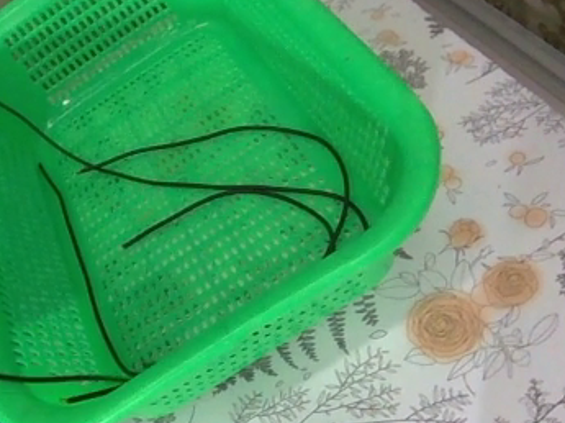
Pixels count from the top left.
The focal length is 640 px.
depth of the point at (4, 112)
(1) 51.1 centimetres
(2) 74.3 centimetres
(1)
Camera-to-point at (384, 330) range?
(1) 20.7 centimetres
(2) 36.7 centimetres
(2)
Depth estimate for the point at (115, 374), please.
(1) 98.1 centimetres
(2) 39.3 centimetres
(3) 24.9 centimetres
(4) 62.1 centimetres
(2)
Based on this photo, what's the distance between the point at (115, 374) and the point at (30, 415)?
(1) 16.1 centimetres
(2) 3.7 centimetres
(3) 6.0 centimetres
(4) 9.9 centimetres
(4)
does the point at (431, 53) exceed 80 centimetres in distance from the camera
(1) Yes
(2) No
(2)
